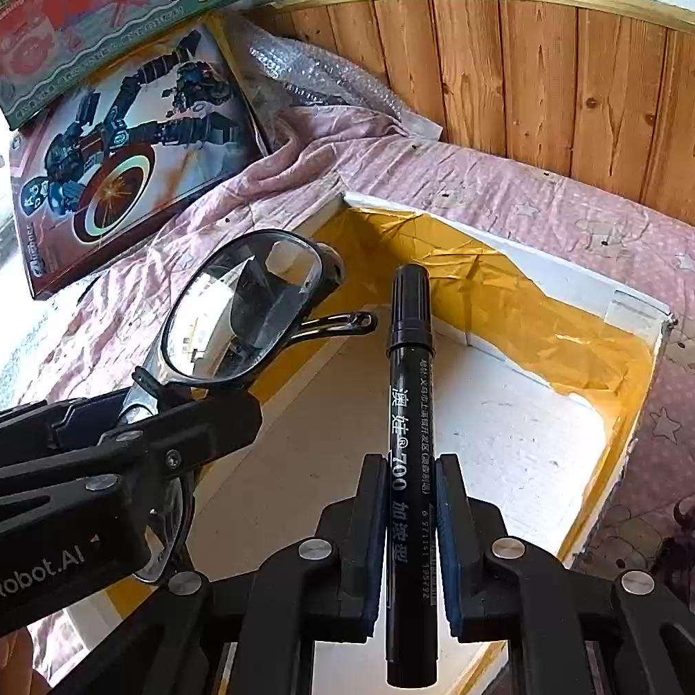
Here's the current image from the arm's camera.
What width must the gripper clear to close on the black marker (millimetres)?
13 mm.
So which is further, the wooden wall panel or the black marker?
The wooden wall panel.
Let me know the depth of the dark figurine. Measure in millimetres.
205 mm.
